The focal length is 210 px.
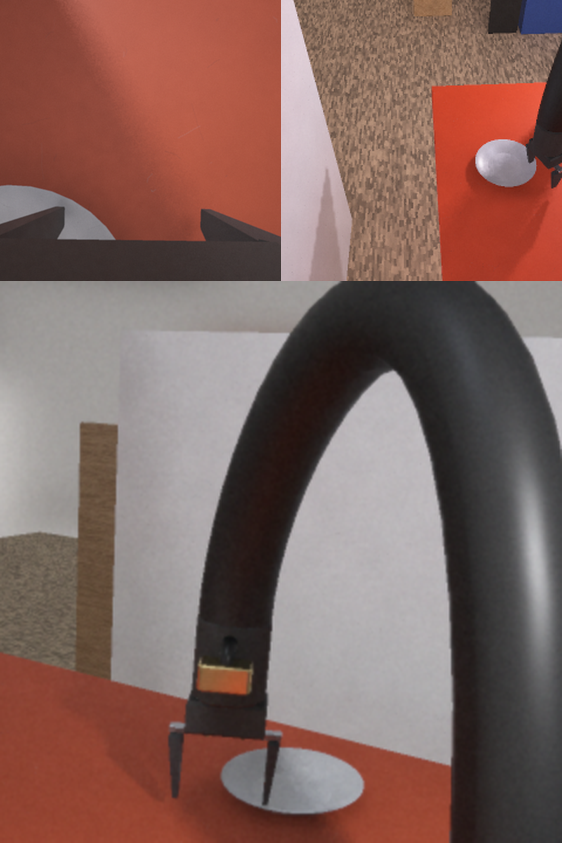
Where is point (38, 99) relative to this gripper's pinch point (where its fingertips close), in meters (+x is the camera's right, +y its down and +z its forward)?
(-0.065, -0.075, 0.018)

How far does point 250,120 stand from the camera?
149 mm

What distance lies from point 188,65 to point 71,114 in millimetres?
88

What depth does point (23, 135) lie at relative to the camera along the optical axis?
5.68 inches

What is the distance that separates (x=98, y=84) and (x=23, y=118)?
0.184ft

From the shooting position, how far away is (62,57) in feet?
0.477

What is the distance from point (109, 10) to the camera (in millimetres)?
147

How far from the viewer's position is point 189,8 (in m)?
0.148

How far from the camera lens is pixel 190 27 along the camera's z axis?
148 millimetres

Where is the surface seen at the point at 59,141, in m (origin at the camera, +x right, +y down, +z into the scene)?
(-0.055, 0.001, 0.145)

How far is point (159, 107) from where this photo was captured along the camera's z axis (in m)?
0.147

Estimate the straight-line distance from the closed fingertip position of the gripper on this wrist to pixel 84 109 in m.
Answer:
0.078

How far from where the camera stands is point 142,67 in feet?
0.482

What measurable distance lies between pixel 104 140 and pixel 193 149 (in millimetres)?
62

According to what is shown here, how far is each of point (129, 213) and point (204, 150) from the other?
68 mm

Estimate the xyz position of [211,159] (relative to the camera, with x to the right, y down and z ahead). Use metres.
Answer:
(0.050, 0.013, 0.148)

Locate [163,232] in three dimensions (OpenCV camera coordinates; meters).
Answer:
(0.016, 0.064, 0.146)

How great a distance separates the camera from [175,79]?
14.7 centimetres

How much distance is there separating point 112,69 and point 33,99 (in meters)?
0.058

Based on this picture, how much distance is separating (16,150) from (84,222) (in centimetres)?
6.8
